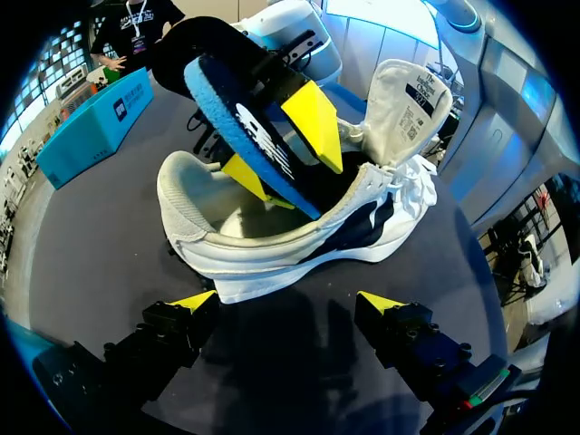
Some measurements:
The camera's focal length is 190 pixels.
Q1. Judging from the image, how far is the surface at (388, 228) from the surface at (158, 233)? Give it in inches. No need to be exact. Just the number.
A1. 10

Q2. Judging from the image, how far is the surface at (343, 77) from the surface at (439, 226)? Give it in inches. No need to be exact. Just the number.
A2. 91

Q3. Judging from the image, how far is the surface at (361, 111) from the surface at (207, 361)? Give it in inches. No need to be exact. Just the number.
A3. 21

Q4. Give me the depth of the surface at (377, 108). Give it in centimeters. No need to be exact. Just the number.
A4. 12

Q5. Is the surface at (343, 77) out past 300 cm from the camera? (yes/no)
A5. No

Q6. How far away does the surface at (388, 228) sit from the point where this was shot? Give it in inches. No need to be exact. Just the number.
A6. 6

